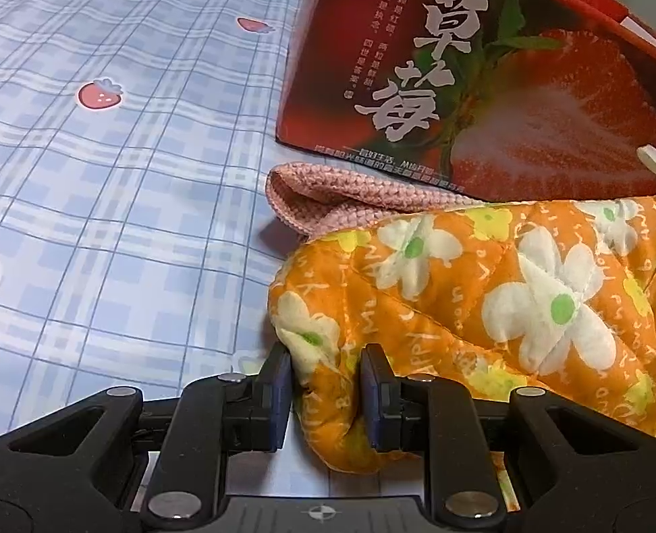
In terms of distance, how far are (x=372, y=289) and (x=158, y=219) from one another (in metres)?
0.096

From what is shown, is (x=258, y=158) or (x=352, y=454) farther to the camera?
(x=258, y=158)

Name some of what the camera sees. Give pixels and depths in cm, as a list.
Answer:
- orange flowered mitt [524, 314]: 16.0 cm
- bed [31, 131]: 20.8 cm

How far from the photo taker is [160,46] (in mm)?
294

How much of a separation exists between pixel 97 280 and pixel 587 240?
0.601 ft

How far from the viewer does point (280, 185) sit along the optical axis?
0.189 meters

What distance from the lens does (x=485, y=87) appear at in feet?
0.753

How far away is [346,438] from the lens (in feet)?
0.452

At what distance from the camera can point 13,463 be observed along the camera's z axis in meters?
0.063

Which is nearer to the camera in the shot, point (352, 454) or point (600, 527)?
point (600, 527)

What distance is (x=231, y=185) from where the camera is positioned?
0.735 feet

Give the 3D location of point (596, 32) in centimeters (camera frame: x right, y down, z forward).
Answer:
(13.2, -11.3, 20.1)

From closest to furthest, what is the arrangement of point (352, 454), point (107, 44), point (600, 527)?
point (600, 527) → point (352, 454) → point (107, 44)

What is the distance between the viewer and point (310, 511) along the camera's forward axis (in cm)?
6.2

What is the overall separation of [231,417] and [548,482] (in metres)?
0.061

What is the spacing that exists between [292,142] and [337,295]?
0.128m

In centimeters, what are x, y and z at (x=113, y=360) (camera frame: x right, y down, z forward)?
(-7.0, 3.1, 15.3)

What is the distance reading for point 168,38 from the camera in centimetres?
30.5
